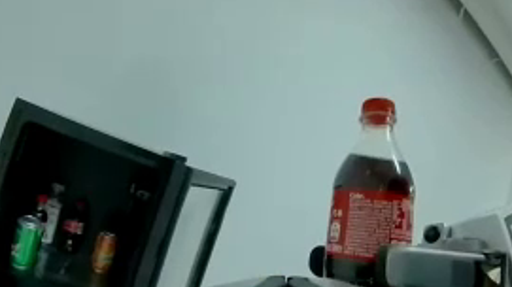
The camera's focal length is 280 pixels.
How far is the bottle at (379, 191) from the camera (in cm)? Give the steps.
True size ≈ 5.4 cm
Edge pixels: (334, 189), (415, 194)
Size in the image = sqrt((415 - 334)^2 + (194 - 189)^2) = 81 px
Distance from the camera = focal length * true size / size in the image = 280 * 5.4 / 81 = 18.7 cm
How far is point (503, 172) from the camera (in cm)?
235.5
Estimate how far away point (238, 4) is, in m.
1.056
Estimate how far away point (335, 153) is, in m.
1.314
